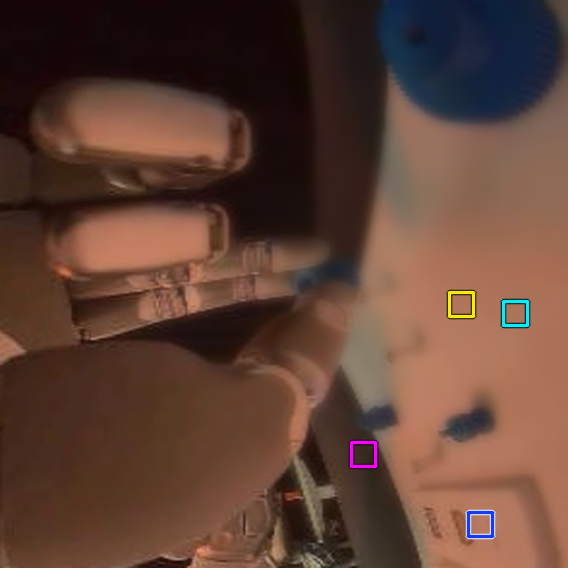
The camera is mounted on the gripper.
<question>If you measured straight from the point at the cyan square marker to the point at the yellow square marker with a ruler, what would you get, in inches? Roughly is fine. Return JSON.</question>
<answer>{"result_in": 1}</answer>
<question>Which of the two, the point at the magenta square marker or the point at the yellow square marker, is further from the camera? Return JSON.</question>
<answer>{"result": "point at the magenta square marker"}</answer>
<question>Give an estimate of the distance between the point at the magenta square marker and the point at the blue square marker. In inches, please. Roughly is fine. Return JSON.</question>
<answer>{"result_in": 8}</answer>
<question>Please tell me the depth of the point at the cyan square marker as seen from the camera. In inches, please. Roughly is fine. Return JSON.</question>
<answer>{"result_in": 4}</answer>
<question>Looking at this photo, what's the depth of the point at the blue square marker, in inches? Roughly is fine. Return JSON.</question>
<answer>{"result_in": 3}</answer>
